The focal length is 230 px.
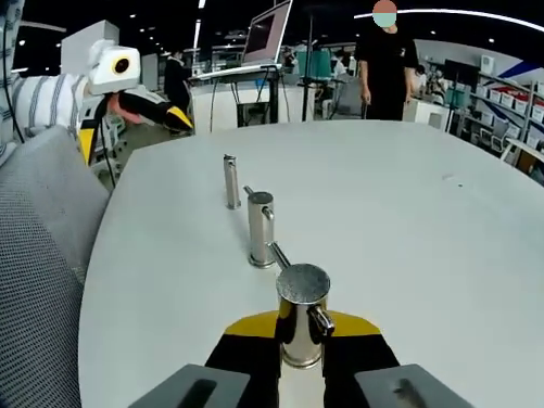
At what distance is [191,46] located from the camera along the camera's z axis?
4138 mm

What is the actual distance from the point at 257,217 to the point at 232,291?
63 mm

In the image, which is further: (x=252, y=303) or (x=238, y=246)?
(x=238, y=246)

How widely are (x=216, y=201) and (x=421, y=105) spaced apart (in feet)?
11.51

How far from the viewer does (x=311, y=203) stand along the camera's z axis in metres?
0.28

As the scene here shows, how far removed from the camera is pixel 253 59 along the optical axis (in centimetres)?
73.7

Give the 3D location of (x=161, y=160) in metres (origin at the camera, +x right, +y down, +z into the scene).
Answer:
(-0.228, -0.091, 0.431)

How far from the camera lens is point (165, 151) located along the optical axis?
1.561 feet

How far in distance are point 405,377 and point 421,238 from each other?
0.707 ft

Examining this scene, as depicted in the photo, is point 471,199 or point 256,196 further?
point 471,199

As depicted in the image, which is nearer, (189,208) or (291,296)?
(291,296)

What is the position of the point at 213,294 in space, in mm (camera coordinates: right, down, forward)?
(-48, 72, 170)

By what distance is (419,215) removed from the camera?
0.26 meters

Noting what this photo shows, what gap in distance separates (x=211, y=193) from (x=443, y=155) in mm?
572

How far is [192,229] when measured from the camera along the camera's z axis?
0.791 ft

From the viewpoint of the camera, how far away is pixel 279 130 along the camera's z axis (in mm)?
580

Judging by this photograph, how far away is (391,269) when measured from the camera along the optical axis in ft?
0.61
